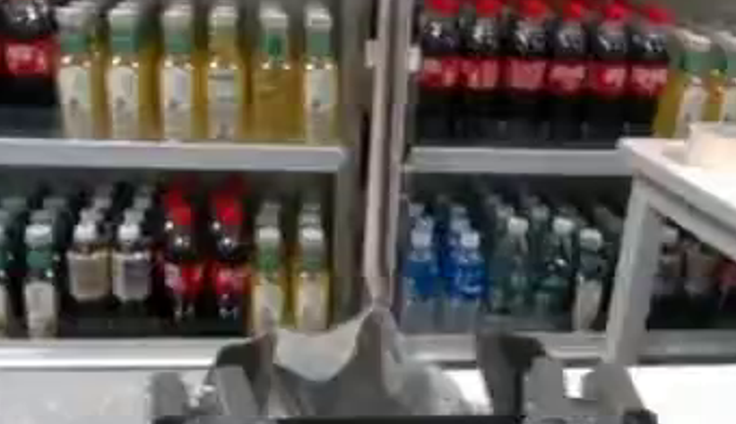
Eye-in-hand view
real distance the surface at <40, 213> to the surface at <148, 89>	30.3 centimeters
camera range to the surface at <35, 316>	113.1 centimeters
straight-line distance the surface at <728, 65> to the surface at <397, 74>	59.9 centimeters
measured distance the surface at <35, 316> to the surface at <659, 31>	110.1 centimeters
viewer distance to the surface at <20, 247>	114.5 centimeters
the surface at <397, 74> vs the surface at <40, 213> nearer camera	The surface at <397, 74>
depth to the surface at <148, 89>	107.7 centimeters
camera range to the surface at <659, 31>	115.7 centimeters
